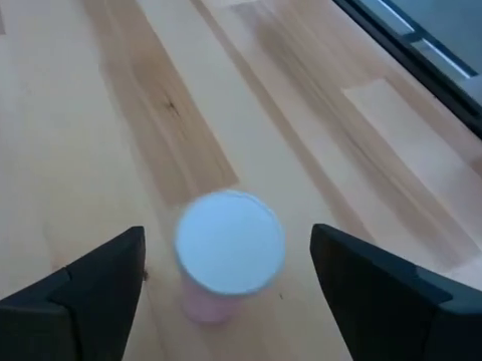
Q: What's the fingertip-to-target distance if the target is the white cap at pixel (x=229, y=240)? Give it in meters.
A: about 0.032 m
